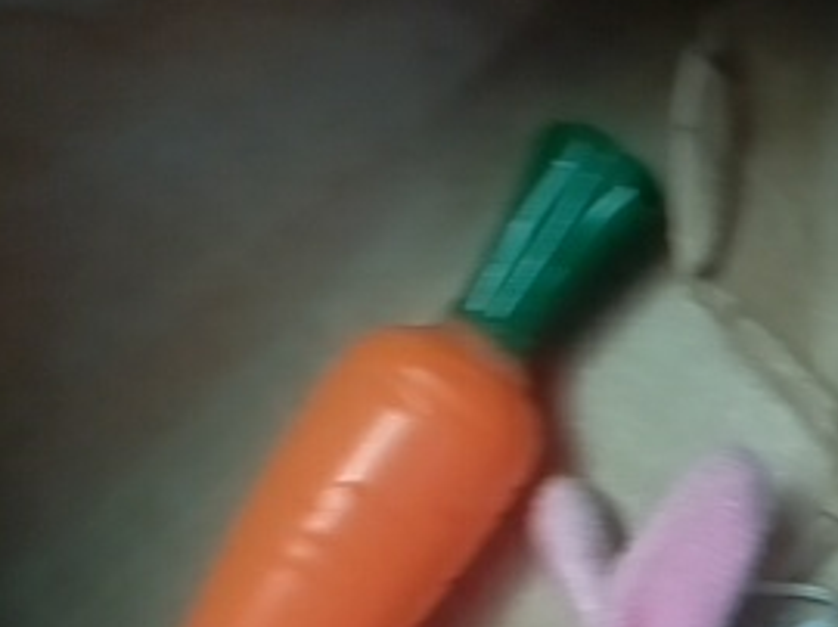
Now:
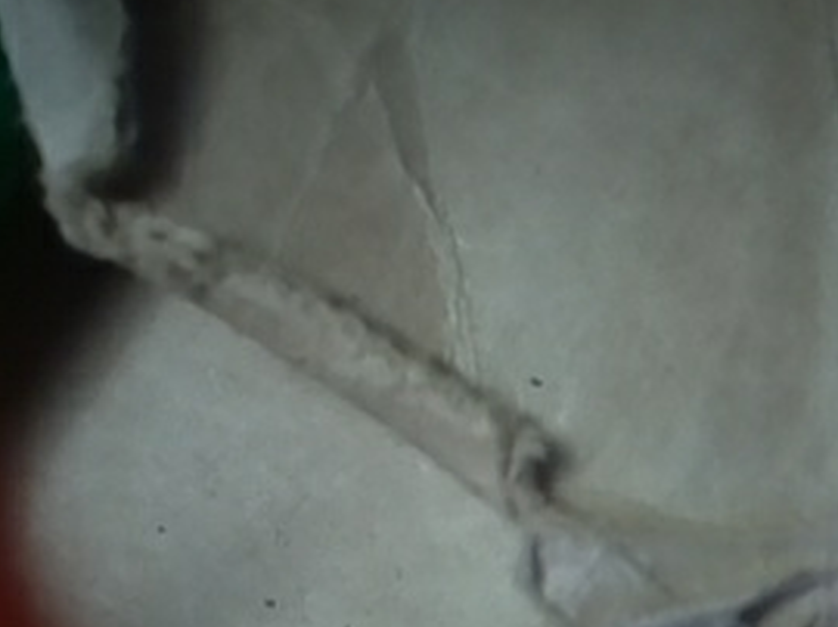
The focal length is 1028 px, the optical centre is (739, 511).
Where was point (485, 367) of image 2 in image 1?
[830, 375]
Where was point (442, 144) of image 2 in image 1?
[825, 265]
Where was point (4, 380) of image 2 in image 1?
[580, 332]
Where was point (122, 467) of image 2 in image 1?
[636, 386]
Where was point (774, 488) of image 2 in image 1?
out of view
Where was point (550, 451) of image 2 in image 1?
out of view
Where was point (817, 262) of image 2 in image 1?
out of view
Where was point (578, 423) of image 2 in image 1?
out of view
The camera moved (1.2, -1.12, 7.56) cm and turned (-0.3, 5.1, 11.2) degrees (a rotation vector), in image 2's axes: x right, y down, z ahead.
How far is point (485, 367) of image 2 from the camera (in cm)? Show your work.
Match in image 1: (830, 375)
Lens distortion: small
With the camera's turn undone = (830, 375) rotated by (0.3, -5.1, -11.2) degrees = (710, 364)
Parallax in x = 710 − 485 = 225 px
Pixels from centre = 710 − 739 = -29 px
Depth = (focal length × move right − pixels from centre × move ahead) ÷ parallax = (1028 × 1.2 − (-29) × 7.56) ÷ 225 = (1233.6 − (-219.24)) ÷ 225 = 1452.84 ÷ 225 = 6.5 cm
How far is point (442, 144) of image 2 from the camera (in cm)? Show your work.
Match in image 1: (825, 265)
Lens distortion: small
With the camera's turn undone = (825, 265) rotated by (0.3, -5.1, -11.2) degrees = (684, 257)
Parallax in x = 684 − 442 = 242 px
Pixels from centre = 684 − 739 = -55 px
Depth = (focal length × move right − pixels from centre × move ahead) ÷ parallax = (1028 × 1.2 − (-55) × 7.56) ÷ 242 = (1233.6 − (-415.8)) ÷ 242 = 1649.4 ÷ 242 = 6.8 cm
